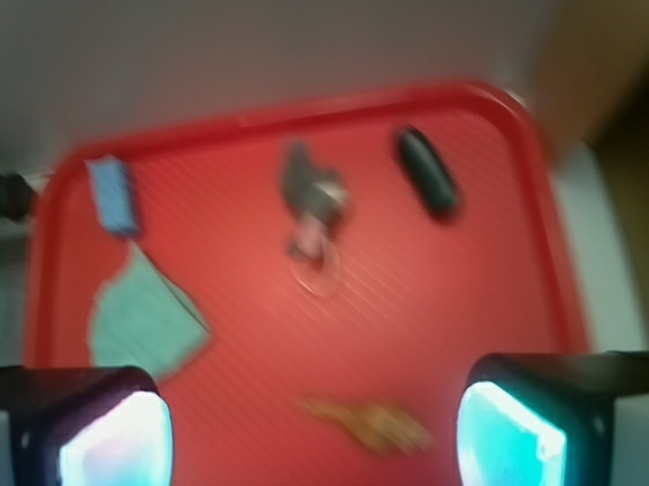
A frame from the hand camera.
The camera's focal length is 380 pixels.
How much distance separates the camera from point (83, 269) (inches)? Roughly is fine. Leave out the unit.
13
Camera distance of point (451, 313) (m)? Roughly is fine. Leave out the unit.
0.28
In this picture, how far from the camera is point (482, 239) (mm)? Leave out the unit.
289
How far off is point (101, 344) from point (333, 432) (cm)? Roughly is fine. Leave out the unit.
20
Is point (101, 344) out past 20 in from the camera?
nope
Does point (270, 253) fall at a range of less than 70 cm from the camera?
yep
